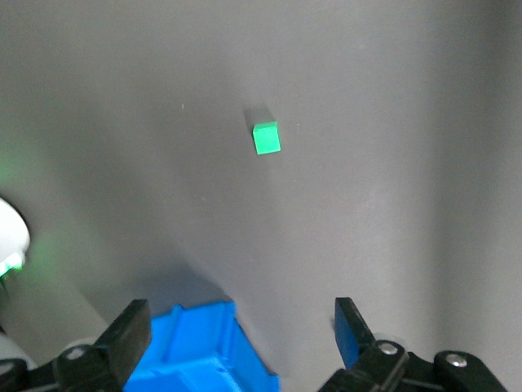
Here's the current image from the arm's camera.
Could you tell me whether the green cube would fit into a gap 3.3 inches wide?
Yes.

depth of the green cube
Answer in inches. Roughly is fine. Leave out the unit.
18

